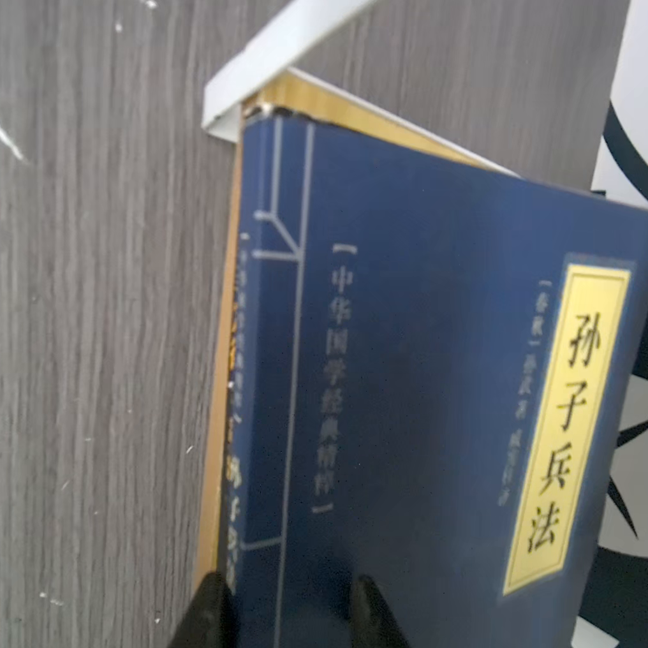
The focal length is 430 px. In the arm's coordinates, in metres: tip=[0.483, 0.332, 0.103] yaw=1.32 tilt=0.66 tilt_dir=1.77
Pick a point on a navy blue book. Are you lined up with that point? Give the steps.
Navy blue book: pixel (432, 363)
Spot straight below the gripper: (296, 597)
Offset right in the picture ≈ 0.027 m
Offset up in the picture ≈ 0.048 m
Picture right, in the arm's axes = (cos(yaw), sin(yaw)) = (cos(1.32), sin(1.32)) = (0.248, 0.969)
Picture up, in the arm's axes = (-sin(yaw), cos(yaw)) = (-0.969, 0.248)
Move = offset right × picture right + offset up × picture up = 0.027 × (0.248, 0.969) + 0.048 × (-0.969, 0.248) = (-0.040, 0.038) m
New position = tip + move = (0.483, 0.332) + (-0.040, 0.038) = (0.443, 0.370) m
Length of the move = √((-0.040)² + 0.038²) = 0.055 m
Lined up (within 0.02 m)? 0.055 ≥ 0.02, so no
